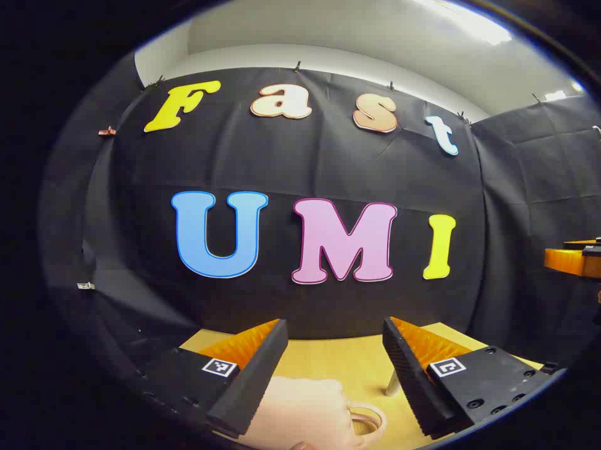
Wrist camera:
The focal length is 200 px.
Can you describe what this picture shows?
A fisheye view past two black and orange gripper fingers shows a pale object with a loop handle on a light wooden surface, in front of a black cloth backdrop with colourful letters.
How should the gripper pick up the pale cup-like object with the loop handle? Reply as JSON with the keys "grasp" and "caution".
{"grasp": "Close the jaws gently around the body or the loop handle", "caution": "Use light force and keep it level in case there is something inside"}
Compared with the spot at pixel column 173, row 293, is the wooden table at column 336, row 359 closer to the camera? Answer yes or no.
yes
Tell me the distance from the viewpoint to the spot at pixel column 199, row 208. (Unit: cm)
64.1 cm
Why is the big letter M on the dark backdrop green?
The letter M isn't green; it's pink.
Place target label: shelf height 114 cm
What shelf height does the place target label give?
The label gives a shelf height of 114 cm.
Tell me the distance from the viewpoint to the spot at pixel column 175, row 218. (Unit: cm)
64.0 cm
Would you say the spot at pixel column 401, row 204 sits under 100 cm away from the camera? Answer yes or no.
yes
